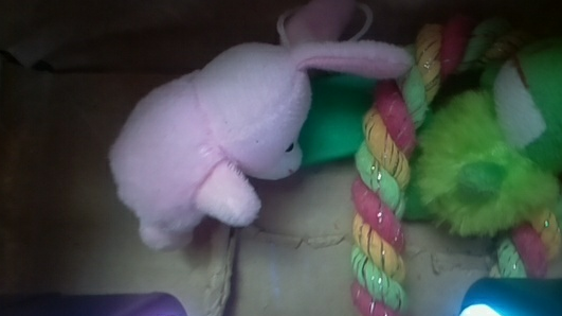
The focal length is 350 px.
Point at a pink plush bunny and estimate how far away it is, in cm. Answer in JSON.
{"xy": [223, 123], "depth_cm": 9.3}
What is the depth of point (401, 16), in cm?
11.8
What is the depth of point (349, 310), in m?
0.136
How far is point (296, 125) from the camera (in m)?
0.101
